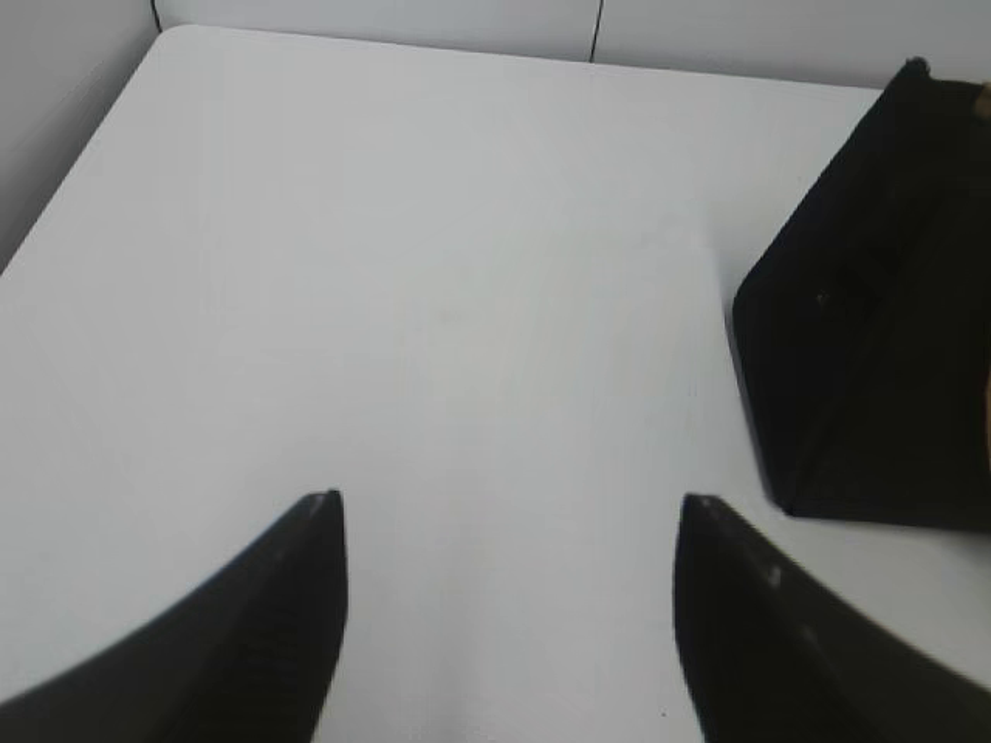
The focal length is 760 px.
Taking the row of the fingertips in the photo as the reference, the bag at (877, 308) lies above it.
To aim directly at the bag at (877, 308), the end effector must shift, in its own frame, down.
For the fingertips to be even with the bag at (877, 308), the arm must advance 0.212 m.
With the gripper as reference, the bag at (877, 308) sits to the right.
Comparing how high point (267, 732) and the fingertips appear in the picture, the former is lower.
